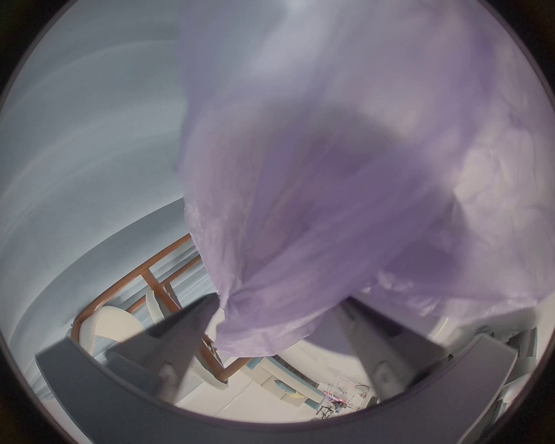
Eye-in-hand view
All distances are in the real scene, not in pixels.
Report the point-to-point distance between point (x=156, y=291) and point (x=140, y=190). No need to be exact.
Around 33 centimeters.
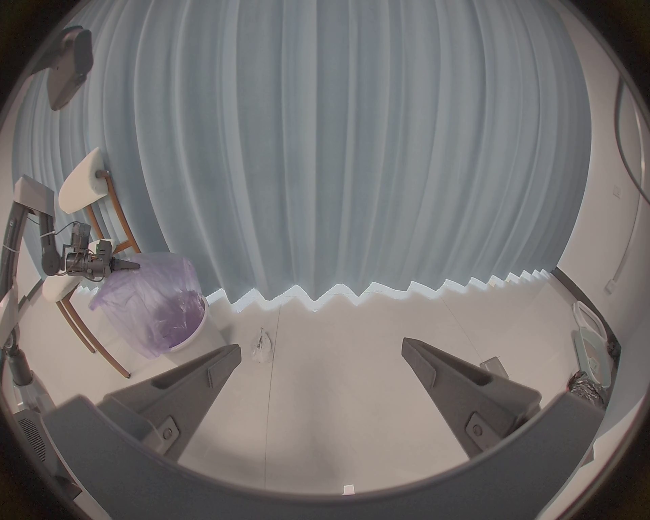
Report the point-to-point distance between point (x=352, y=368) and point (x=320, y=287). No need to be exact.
Around 34 centimeters.
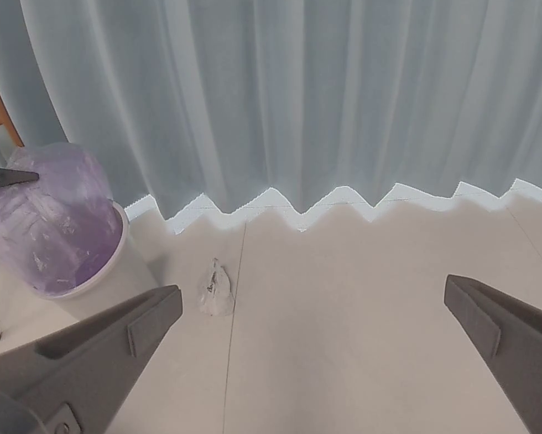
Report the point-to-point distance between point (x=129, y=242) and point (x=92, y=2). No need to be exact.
Around 44 centimeters.
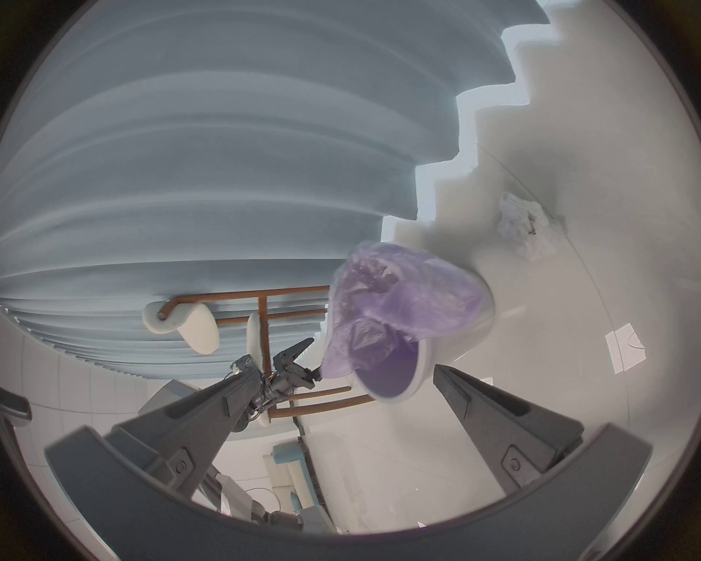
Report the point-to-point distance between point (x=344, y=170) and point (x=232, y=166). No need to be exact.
Around 21 centimeters.
